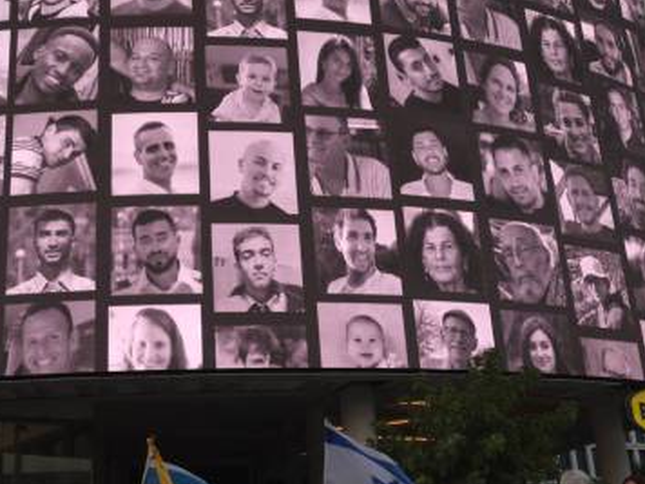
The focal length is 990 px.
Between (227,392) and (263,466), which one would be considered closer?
(227,392)

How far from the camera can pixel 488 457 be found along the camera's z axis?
956 inches

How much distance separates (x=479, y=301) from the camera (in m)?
32.3

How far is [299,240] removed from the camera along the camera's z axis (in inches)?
1199

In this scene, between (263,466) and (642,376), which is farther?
(263,466)

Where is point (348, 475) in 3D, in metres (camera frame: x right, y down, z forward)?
(0.26, 2.40, 10.36)

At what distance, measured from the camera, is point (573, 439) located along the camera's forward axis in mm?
45529

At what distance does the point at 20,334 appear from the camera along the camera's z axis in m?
28.0

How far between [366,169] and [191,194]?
5.89m

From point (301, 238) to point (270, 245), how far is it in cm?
102

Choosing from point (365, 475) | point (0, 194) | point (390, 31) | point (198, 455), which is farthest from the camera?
point (198, 455)

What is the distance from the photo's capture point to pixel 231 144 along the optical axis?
30850 mm

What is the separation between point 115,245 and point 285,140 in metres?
6.47

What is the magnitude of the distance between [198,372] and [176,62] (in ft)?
32.8

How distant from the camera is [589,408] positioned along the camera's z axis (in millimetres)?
38977

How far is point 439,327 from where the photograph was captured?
3120 centimetres

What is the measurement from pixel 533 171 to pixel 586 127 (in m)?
4.03

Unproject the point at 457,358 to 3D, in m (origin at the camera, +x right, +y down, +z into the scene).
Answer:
(4.08, 3.54, 31.14)

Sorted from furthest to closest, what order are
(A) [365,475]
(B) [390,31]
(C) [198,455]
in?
1. (C) [198,455]
2. (B) [390,31]
3. (A) [365,475]

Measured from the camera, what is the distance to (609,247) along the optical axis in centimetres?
3652

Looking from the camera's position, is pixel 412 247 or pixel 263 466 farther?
pixel 263 466

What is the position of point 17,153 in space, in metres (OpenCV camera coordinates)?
(-9.41, -2.74, 29.68)

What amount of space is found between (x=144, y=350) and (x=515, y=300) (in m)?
12.3
